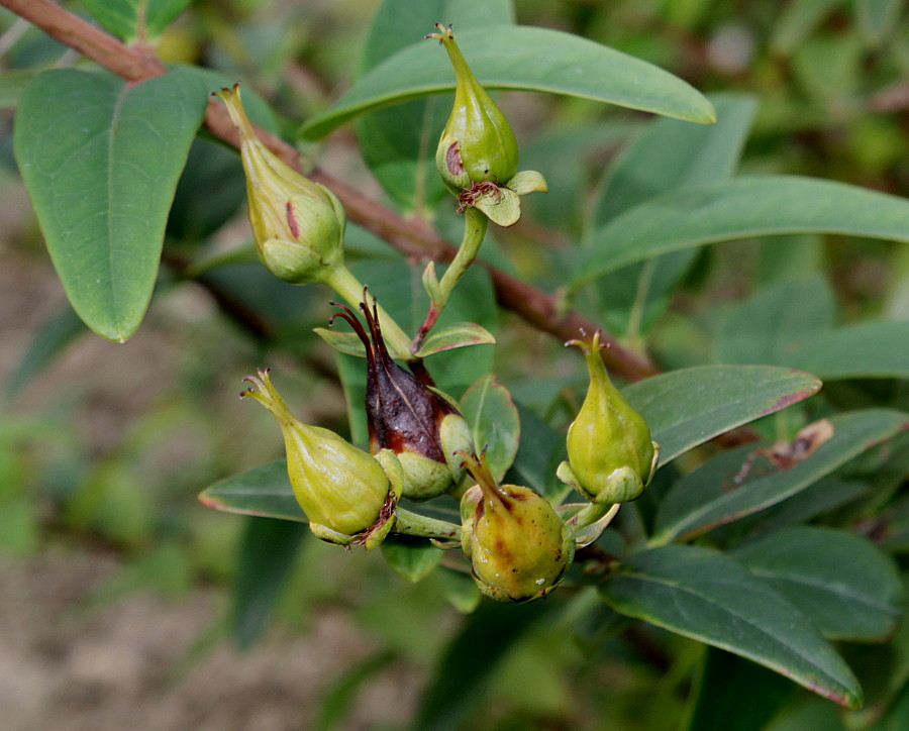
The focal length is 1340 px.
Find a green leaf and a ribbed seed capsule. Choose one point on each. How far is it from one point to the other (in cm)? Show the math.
Green leaf: at (518, 72), depth ~ 14.3 cm
Ribbed seed capsule: at (408, 416), depth ~ 12.7 cm
Offset across the image ~ 3.8 cm
Depth offset = 14.3 - 12.7 = 1.6 cm
Total distance = sqrt(offset across the image**2 + depth offset**2) = sqrt(3.8**2 + 1.6**2) = 4.1 cm
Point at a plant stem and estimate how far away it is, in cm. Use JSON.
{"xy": [455, 270], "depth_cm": 13.2}
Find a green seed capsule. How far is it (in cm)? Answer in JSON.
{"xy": [286, 208], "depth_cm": 12.9}
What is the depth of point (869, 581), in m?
0.160
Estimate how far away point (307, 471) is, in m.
0.118
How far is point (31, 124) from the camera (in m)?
0.139
